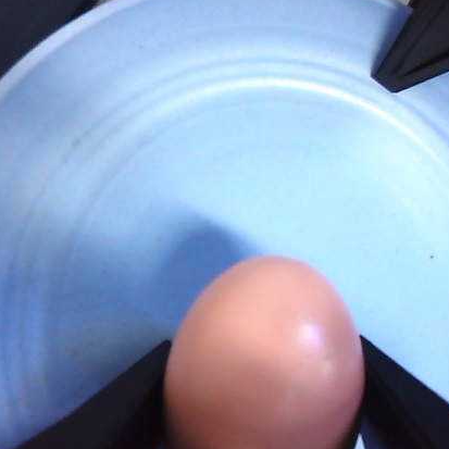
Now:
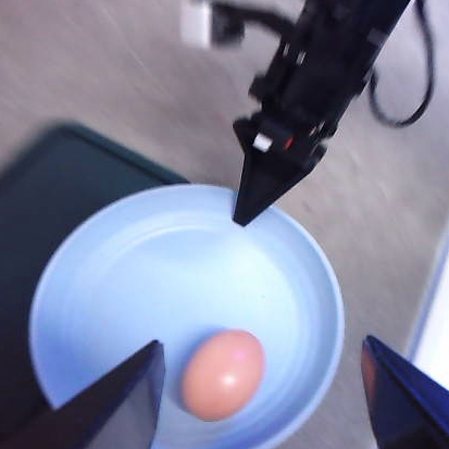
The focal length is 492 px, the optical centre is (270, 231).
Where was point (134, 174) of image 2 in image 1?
out of view
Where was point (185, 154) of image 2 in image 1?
out of view
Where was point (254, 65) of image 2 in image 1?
out of view
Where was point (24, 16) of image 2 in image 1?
out of view
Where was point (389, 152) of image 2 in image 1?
out of view
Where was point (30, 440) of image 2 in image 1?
on the gripper
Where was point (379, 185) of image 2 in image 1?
out of view
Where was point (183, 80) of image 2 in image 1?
out of view
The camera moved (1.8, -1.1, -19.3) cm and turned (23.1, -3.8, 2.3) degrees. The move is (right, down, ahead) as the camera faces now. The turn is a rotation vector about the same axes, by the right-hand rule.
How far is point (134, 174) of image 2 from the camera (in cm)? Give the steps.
In image 1: out of view, so can't triangulate
Estimated depth ~ 46.9 cm
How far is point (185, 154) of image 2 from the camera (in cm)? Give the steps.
In image 1: out of view, so can't triangulate
Estimated depth ~ 49.7 cm
